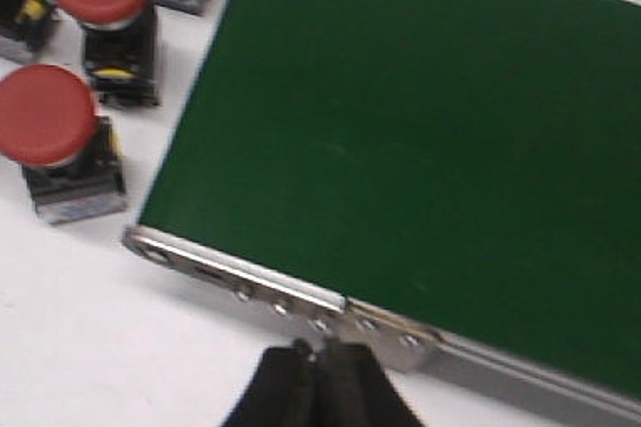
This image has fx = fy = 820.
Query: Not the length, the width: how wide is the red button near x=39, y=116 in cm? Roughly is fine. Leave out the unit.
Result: 4
